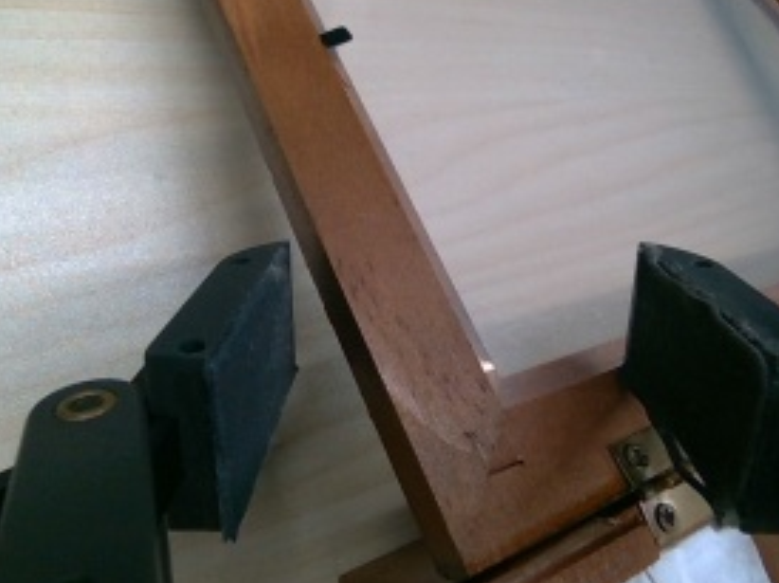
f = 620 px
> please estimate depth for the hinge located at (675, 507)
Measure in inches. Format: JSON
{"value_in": 3.7}
